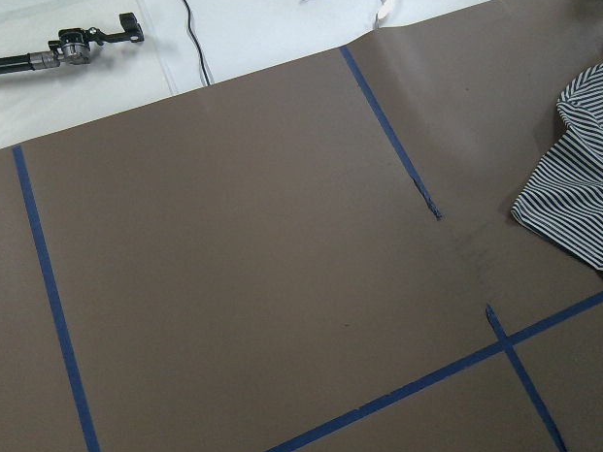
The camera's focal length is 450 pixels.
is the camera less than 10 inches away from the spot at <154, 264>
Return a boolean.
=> False
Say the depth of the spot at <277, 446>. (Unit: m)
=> 0.414 metres.
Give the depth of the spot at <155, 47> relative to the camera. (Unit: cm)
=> About 67.5 centimetres.
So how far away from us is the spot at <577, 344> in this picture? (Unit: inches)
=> I'd say 18.4 inches.
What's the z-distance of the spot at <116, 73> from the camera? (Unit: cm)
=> Maybe 65.4 centimetres.
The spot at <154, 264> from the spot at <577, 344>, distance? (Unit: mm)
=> I'd say 445 millimetres.
